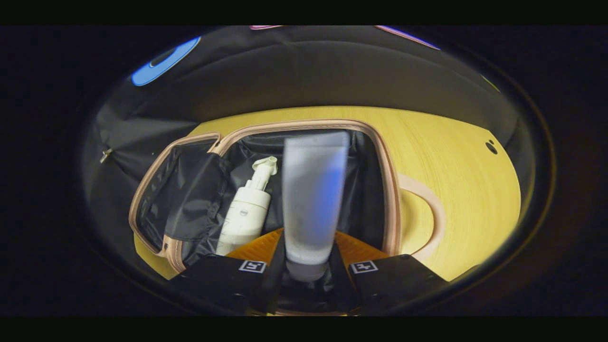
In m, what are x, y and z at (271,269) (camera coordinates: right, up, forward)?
(-0.020, -0.060, 0.069)

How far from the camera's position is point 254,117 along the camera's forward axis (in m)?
0.359

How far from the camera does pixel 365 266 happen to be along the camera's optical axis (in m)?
0.065

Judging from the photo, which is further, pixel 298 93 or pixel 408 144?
pixel 298 93

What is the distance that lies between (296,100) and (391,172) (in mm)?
327

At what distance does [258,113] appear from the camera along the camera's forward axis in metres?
0.368

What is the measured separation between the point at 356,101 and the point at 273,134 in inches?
9.78

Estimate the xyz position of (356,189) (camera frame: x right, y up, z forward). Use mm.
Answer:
(66, -10, 175)

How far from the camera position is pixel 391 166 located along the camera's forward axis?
12.6 cm

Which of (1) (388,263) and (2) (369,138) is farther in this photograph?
(2) (369,138)

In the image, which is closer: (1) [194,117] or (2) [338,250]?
(2) [338,250]

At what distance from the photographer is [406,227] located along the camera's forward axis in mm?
144

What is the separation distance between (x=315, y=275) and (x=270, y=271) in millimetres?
58

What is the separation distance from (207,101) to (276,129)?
0.402m

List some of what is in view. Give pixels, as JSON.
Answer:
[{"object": "pale tube", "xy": [310, 204]}]

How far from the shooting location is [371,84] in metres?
0.215

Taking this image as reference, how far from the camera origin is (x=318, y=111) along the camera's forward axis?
310 mm

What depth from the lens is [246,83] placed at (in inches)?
10.01
